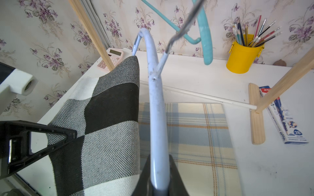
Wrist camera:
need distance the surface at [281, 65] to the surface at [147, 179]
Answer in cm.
71.7 centimeters
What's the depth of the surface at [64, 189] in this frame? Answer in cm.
15.7 centimeters
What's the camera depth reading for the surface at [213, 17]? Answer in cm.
46.8 centimeters
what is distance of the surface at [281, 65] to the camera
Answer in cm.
48.6 centimeters
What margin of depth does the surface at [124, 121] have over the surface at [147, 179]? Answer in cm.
10.5 centimeters
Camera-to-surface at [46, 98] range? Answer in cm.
54.7 centimeters
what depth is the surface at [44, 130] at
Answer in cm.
17.2 centimeters
